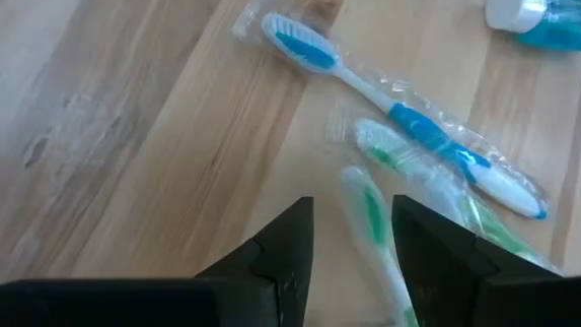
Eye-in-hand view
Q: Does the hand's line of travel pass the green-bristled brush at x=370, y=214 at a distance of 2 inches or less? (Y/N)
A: Y
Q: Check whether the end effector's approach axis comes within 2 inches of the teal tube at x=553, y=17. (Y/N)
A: N
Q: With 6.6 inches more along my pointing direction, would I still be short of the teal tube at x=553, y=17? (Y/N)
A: N
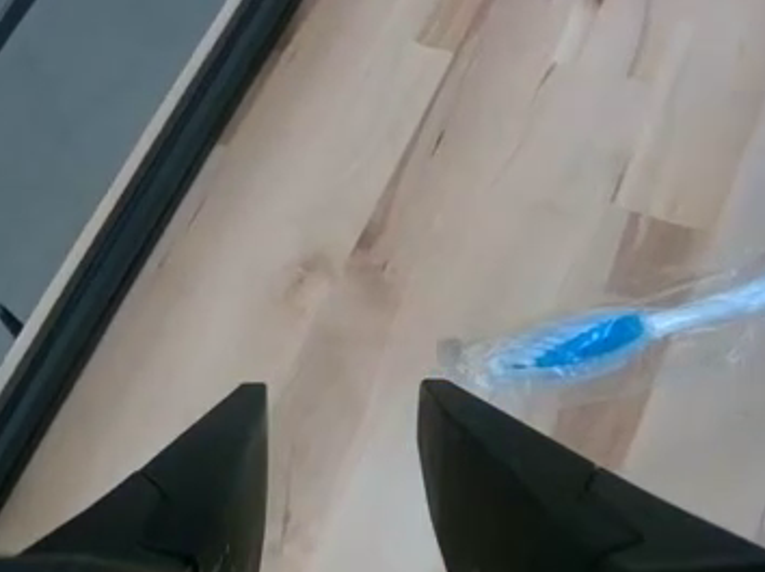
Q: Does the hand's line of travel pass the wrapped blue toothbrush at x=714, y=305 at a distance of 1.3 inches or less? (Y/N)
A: N
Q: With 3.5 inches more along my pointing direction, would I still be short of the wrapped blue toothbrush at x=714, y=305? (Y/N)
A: N
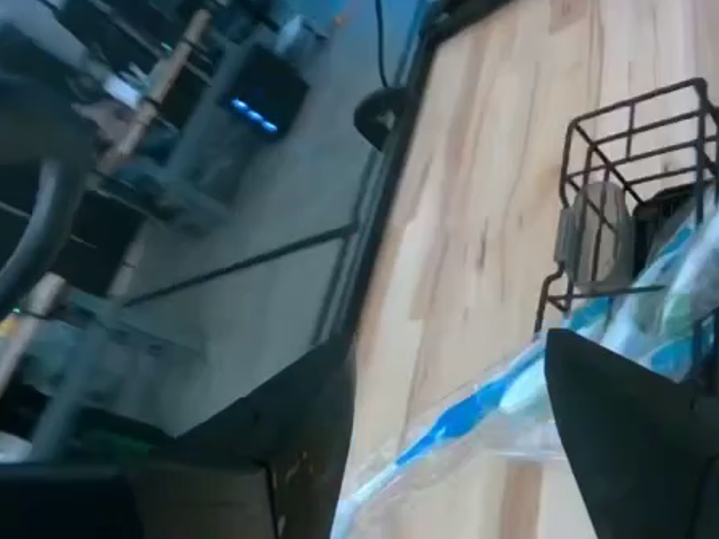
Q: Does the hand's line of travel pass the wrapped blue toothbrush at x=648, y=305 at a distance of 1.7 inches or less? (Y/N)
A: N
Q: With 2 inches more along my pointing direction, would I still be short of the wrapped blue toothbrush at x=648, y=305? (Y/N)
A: Y
